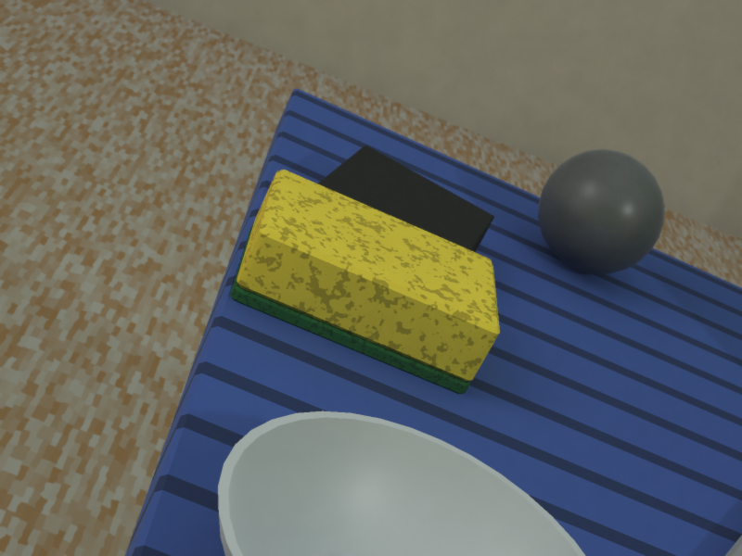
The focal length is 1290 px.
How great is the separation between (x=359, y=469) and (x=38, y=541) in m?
1.011

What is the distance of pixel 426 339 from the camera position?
512 millimetres

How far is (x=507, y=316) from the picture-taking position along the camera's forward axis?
0.609 meters

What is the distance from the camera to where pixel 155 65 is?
2.612 metres

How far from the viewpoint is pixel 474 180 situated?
29.56 inches

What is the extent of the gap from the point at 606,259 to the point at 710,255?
100.60 inches

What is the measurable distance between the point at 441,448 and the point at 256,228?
148mm

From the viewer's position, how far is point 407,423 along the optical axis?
48.7 cm

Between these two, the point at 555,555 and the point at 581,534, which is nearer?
the point at 555,555

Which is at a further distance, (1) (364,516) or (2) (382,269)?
(2) (382,269)

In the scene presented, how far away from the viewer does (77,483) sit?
1.436m

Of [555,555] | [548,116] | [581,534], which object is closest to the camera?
[555,555]

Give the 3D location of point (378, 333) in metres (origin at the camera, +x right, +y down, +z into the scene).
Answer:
(0.003, 0.022, 0.512)

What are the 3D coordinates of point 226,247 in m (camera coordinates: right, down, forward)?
(-0.231, -0.048, 2.071)

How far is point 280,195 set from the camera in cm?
52.8

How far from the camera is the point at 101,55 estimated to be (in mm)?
2534

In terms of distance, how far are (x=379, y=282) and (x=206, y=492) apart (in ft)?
0.436
